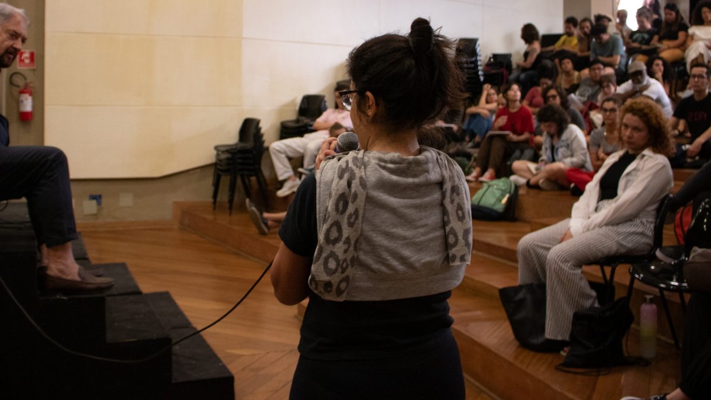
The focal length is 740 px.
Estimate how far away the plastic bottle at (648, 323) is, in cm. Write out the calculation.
Edges: (649, 295), (648, 359)
True span ≈ 27.1 cm
Span in pixels = √((649 - 648)² + (359 - 295)²) = 64 px
Depth = focal length · true span / span in pixels = 740 · 27.1 / 64 = 313.3 cm
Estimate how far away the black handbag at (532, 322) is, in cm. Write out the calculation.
Edges: (519, 284), (545, 353)
True span ≈ 32.9 cm
Span in pixels = √((545 - 519)² + (353 - 284)²) = 74 px
Depth = focal length · true span / span in pixels = 740 · 32.9 / 74 = 329.0 cm
